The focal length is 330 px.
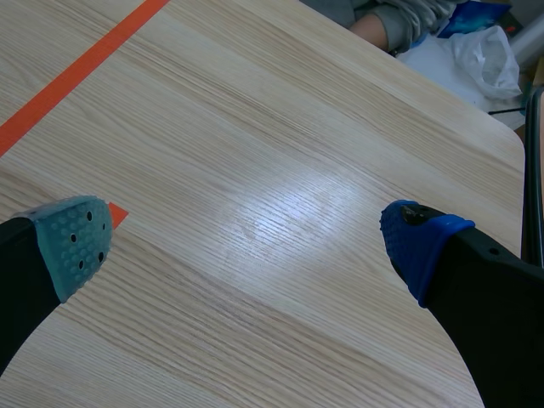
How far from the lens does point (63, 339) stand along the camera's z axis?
0.810 ft

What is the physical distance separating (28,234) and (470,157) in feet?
1.648

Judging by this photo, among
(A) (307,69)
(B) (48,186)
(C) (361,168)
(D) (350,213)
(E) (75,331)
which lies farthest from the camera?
(A) (307,69)

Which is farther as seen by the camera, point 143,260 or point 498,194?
point 498,194

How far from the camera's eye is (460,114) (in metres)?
0.482

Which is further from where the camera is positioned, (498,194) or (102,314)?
(498,194)

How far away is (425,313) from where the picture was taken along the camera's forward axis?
13.54 inches

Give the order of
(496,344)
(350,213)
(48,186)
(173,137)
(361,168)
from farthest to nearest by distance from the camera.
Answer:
1. (361,168)
2. (350,213)
3. (173,137)
4. (48,186)
5. (496,344)

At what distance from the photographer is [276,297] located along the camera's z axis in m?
0.306

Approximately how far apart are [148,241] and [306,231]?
15.1 cm

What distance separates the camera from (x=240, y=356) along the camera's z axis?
27.9 centimetres

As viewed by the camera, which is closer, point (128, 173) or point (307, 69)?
point (128, 173)

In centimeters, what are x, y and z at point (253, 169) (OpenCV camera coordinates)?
(-2.5, -3.5, 34.8)

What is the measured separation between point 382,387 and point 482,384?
0.866 ft

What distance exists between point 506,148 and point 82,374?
1.898 ft

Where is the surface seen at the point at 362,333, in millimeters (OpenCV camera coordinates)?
(82, 125, 317)

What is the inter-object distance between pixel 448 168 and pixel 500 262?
40.6 centimetres

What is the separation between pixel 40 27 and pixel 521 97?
2.395 metres

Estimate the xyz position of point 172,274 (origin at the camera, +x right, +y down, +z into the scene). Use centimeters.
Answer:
(-9.1, 6.3, 28.7)

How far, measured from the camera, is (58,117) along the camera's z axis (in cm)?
30.8

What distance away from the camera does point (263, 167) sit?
13.90 inches

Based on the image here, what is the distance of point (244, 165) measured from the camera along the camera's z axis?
0.347m

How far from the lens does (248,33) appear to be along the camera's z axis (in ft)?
1.375
